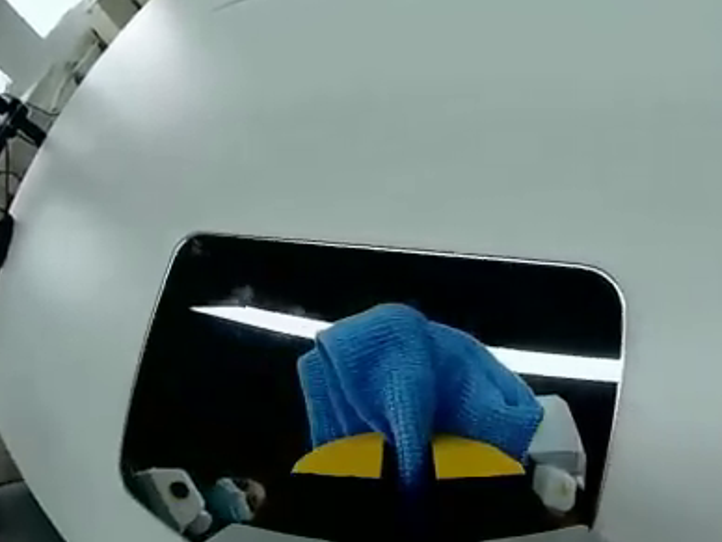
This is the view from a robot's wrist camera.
- Is the bunched blue cleaning cloth at (412, 375) more than 22 cm from where the picture was taken?
- No.
- Compute the norm of the vector from the point at (207, 326) to the point at (642, 205). (in centimeters)
- Approx. 20.9 cm.
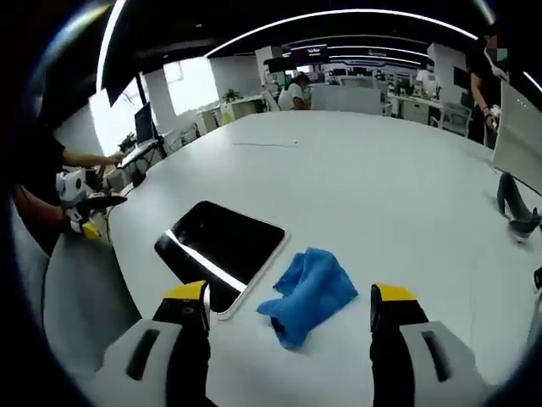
- Is the point at (267, 335) more than 9 cm from where the picture was taken?
- Yes.
- Compute the norm of the vector from the point at (267, 335) to the point at (390, 278). (in centimeters)
- Approx. 16.3 cm.
